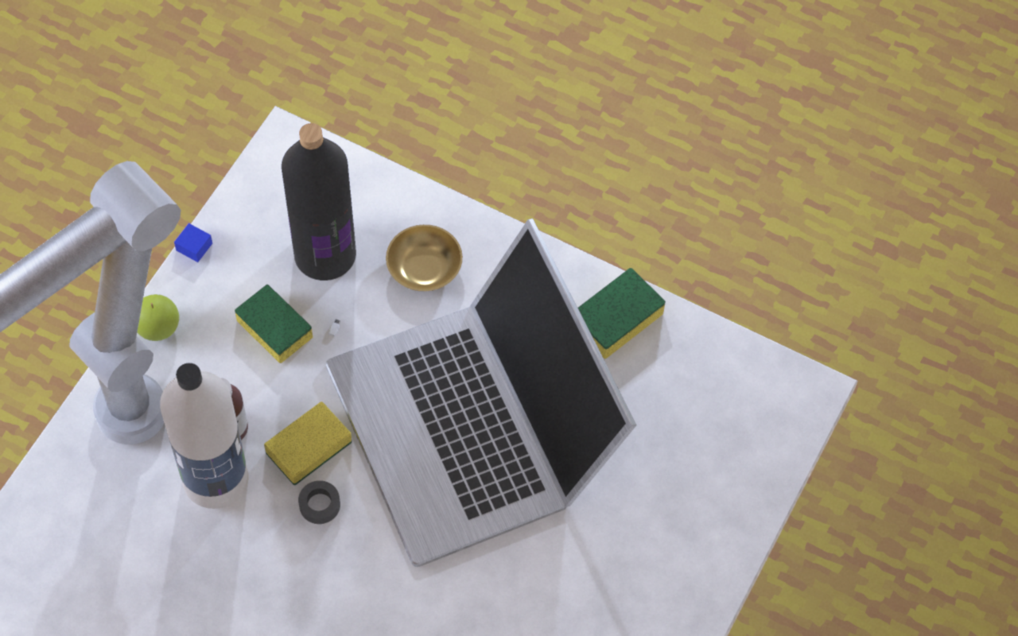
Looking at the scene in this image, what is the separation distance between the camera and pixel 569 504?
2.803 m

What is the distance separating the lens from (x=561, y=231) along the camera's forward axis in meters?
3.877

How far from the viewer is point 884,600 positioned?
3.550 m

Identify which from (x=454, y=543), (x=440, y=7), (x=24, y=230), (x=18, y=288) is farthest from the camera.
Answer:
(x=440, y=7)

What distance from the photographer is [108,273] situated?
2.562 m

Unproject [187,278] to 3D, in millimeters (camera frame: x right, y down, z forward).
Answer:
(-451, -55, 2970)

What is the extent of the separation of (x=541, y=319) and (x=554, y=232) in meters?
1.087

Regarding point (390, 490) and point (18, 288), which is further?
point (390, 490)

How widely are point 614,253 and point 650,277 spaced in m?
0.081

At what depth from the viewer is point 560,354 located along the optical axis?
277.3cm

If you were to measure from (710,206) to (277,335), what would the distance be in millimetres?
1246

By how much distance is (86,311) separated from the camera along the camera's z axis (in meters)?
3.782

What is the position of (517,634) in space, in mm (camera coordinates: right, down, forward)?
(11, 407, 2732)

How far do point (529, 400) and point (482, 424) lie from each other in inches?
2.85

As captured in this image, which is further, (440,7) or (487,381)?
(440,7)

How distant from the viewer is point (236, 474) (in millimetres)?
2755

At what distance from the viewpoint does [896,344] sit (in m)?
3.778
